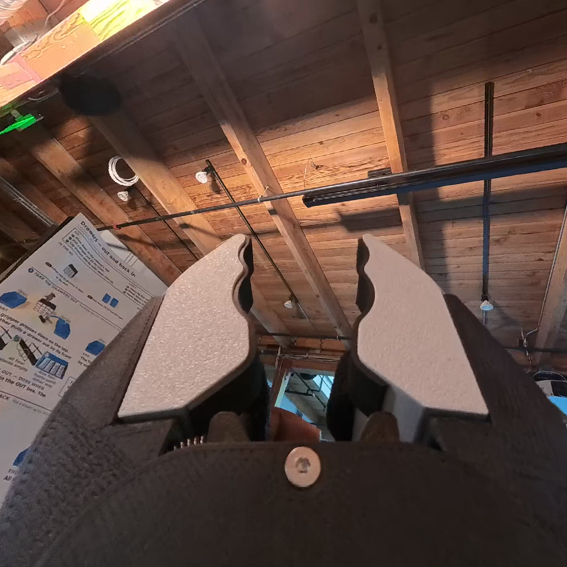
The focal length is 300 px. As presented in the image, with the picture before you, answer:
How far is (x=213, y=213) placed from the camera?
3716mm

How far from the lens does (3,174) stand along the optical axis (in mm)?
4212

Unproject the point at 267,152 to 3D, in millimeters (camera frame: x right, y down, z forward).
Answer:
(-140, -1253, 2766)

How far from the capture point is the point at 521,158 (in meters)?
1.696

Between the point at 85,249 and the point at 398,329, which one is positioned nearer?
the point at 398,329

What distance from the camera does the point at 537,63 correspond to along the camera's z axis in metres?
1.627

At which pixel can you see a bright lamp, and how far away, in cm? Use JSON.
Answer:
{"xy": [203, 177], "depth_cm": 299.3}

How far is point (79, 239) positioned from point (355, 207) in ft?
8.963

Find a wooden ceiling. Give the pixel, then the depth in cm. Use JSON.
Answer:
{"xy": [433, 63], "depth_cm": 180.6}

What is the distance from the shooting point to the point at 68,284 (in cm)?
50.6

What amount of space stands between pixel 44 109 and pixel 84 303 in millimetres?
3904

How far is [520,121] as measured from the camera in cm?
189.1

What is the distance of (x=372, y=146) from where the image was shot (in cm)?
239.3

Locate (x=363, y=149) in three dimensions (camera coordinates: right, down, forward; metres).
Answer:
(0.689, -1.156, 2.436)

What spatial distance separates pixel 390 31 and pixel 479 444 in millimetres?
2461

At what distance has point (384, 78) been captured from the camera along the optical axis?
1.747 m

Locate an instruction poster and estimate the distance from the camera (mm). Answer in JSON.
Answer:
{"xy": [24, 347], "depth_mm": 436}

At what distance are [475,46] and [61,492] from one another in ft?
8.289

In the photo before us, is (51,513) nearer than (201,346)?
Yes
